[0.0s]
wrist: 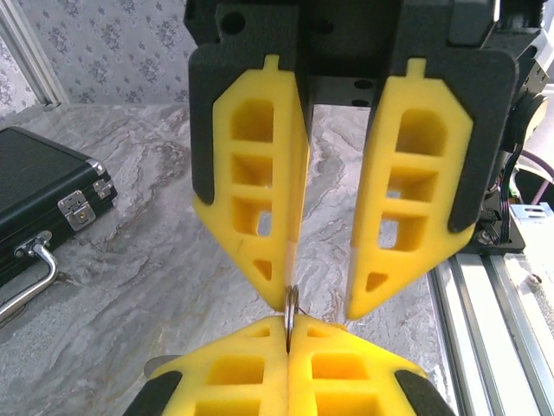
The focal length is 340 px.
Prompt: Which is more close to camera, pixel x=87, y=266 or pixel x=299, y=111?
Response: pixel x=299, y=111

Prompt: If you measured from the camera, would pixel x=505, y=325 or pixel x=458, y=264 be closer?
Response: pixel x=505, y=325

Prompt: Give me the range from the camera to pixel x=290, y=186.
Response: ~8.4 cm

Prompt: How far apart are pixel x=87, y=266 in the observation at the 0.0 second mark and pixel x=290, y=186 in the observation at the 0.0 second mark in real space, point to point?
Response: ~33.0 cm

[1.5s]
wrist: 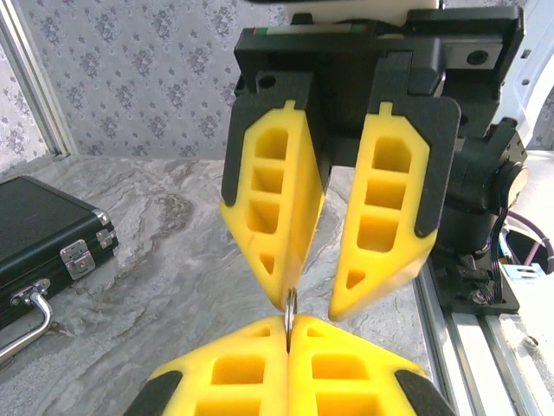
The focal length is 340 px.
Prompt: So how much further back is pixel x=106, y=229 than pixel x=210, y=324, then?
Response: ~6.3 cm

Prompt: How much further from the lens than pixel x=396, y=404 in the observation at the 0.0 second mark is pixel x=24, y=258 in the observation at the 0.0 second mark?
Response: ~27.7 cm

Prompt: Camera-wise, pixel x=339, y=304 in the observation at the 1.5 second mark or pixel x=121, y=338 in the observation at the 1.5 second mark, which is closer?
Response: pixel x=339, y=304 in the observation at the 1.5 second mark

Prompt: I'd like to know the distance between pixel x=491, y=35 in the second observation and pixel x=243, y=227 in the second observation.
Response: ~10.0 cm

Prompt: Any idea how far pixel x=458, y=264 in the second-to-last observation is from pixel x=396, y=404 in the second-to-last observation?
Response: ~29.4 cm

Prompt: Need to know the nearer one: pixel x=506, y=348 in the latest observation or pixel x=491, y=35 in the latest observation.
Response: pixel x=491, y=35 in the latest observation

